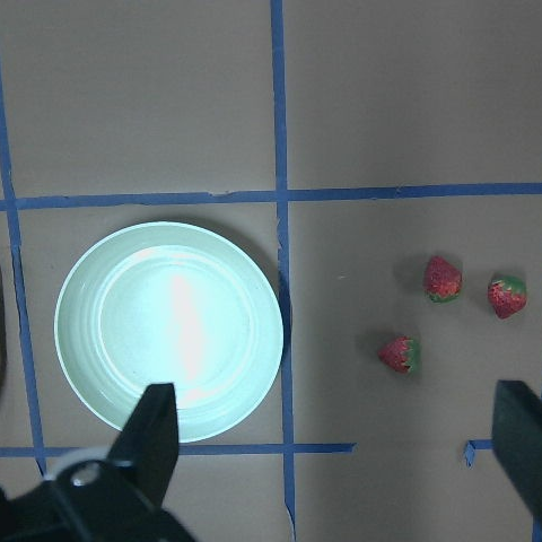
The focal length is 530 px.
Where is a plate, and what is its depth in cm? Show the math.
Location: (165, 302)
Edge pixels: (56, 306), (280, 353)
Size in the image = sqrt((280 - 56)^2 + (353 - 306)^2) = 229 px
Physical size: about 19.7 cm
Distance = focal length * physical size / size in the image = 530 * 19.7 / 229 = 45.6 cm
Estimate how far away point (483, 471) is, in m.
0.50
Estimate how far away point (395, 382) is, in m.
0.48
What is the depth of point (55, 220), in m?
0.46
